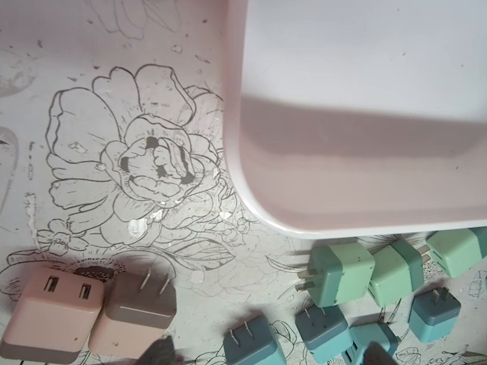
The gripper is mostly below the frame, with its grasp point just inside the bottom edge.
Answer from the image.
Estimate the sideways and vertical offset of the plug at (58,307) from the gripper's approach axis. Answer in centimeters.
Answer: 11.8 cm left, 3.9 cm down
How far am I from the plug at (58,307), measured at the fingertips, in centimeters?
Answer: Around 13.6 cm
